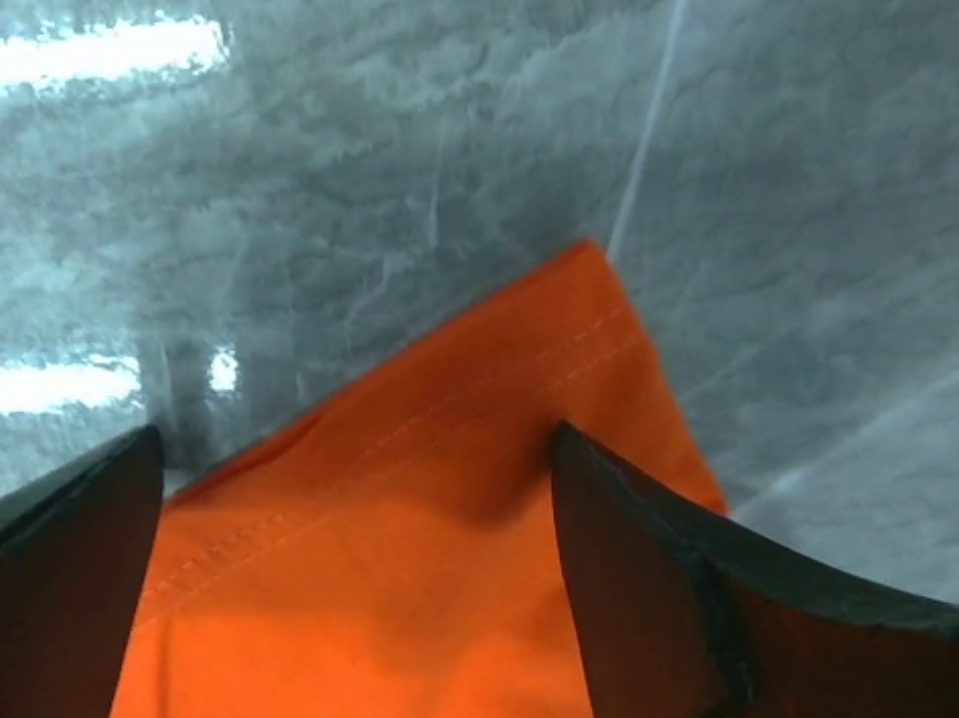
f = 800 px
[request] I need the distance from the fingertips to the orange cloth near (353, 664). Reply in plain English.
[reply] The gap between the jaw tips and the orange cloth is about 5.4 cm.
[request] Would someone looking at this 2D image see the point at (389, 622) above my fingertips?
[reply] No.
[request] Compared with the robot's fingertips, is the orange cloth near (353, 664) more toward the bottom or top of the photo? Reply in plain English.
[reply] The orange cloth near (353, 664) is nearer the bottom of the photo than the robot's fingertips.
